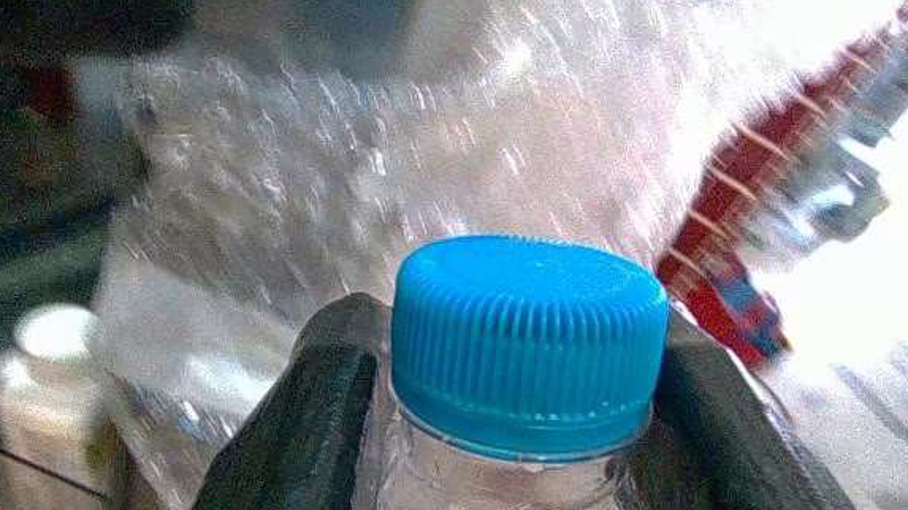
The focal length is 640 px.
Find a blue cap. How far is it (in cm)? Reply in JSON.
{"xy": [523, 334], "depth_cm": 6.1}
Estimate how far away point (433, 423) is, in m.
0.068
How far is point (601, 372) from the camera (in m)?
0.063
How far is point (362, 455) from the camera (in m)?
0.063
